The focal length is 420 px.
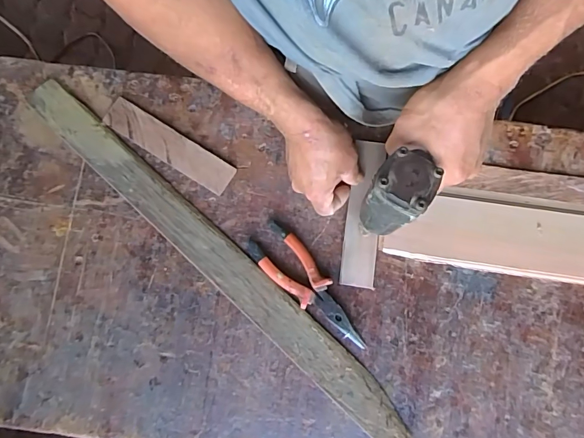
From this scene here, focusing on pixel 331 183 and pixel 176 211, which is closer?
pixel 331 183

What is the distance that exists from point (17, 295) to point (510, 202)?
642mm

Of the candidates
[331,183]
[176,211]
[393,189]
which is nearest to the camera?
[393,189]

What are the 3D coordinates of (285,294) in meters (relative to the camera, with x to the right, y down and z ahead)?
(-0.008, 0.094, 0.523)

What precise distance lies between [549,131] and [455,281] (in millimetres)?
246

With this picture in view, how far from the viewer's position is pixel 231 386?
514 mm

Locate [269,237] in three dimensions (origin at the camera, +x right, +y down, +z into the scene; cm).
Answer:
(-2.8, 2.4, 54.2)

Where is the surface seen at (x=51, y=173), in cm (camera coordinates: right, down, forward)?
(-32.0, -6.1, 56.2)

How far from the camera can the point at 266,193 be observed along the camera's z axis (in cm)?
55.4

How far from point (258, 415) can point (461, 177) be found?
36.1 cm

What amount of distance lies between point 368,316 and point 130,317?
0.978ft

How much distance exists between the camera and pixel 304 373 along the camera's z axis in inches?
19.97

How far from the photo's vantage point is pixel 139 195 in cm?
54.2

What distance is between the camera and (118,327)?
52.7 cm

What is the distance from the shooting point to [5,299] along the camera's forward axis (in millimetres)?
536

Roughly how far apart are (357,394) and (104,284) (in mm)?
342

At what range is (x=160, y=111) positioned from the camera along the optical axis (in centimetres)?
57.6

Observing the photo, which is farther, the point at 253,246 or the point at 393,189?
the point at 253,246

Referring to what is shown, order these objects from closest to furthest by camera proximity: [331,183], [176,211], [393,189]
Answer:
[393,189]
[331,183]
[176,211]

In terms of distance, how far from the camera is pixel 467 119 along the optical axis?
355 mm

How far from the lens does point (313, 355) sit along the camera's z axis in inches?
19.80

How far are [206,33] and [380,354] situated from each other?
40.4 centimetres

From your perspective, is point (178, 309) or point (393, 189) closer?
point (393, 189)
